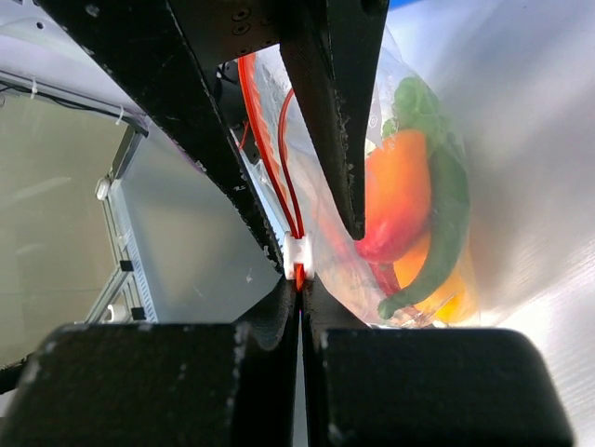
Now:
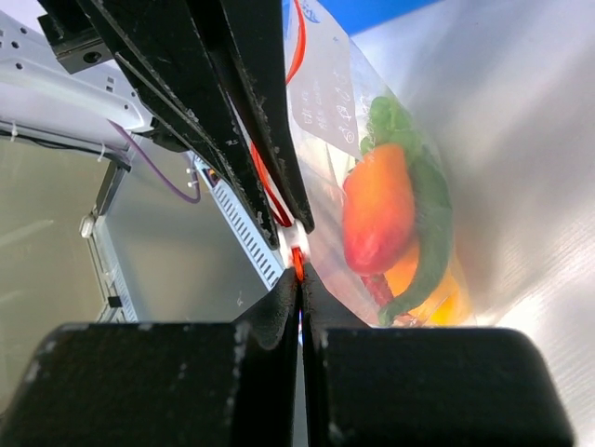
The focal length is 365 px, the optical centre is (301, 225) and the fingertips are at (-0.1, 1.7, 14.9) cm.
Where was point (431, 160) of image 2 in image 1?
[454, 150]
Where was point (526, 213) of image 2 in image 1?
[546, 212]
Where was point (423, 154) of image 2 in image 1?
[446, 142]
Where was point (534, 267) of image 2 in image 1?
[546, 267]
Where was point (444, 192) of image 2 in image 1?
[463, 186]
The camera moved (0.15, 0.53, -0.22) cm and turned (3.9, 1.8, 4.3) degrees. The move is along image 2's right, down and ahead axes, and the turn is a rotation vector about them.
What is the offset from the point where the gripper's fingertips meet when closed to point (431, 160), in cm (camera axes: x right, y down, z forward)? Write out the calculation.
Same point in image 1: (454, 150)
Lens distortion: small
Without the rotation = (454, 150) rotated by (-3.9, -1.8, -4.3) degrees = (434, 166)
Parallax in y = 166 - 160 = 6 px, too small to triangulate
Depth by eye: about 36.5 cm
Right of the camera = (x - centre x) * depth / focal length = (431 - 301) * 36.5 / 365 = 13.0 cm
Down from the camera = (y - centre y) * depth / focal length = (160 - 225) * 36.5 / 365 = -6.5 cm
From the fingertips = (right, down, depth) - fingertips = (13.0, -6.5, 36.5) - (-0.1, 1.7, 14.9) = (13.1, -8.2, 21.6) cm
Between the fingers? no
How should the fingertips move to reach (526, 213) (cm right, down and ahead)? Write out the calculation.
Same point in image 1: (546, 212)
Lens distortion: small
Without the rotation = (546, 212) rotated by (-3.9, -1.8, -4.3) degrees = (529, 219)
Parallax in y = 219 - 213 = 6 px, too small to triangulate
Depth by eye: about 31.7 cm
Right of the camera: about 19.8 cm
Down from the camera: about -1.1 cm
From the fingertips = (right, down, depth) - fingertips = (19.8, -1.1, 31.7) - (-0.1, 1.7, 14.9) = (19.9, -2.8, 16.8) cm
Between the fingers? no
